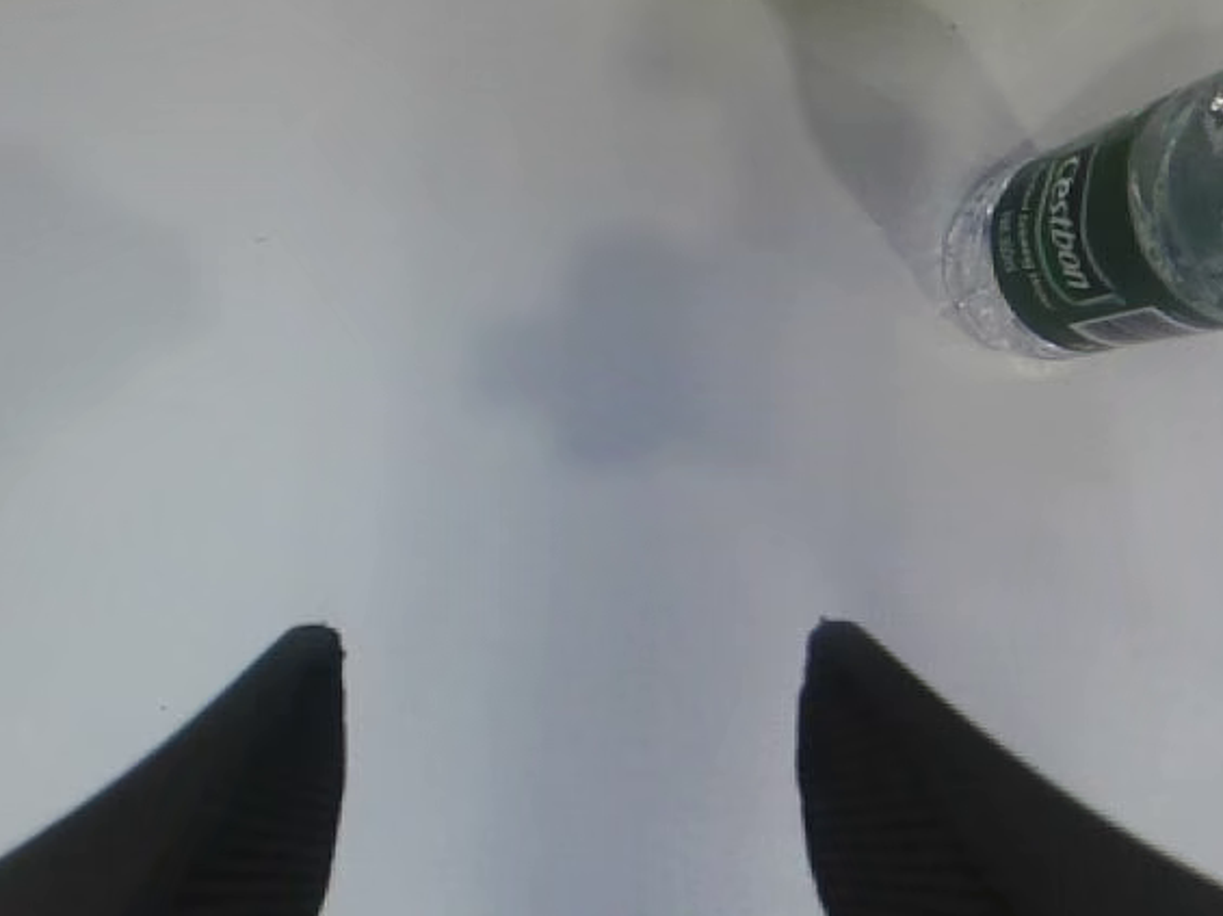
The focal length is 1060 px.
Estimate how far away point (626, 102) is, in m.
0.298
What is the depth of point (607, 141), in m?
0.296
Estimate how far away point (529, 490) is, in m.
0.285
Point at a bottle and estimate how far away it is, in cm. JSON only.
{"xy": [1105, 243], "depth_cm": 25.2}
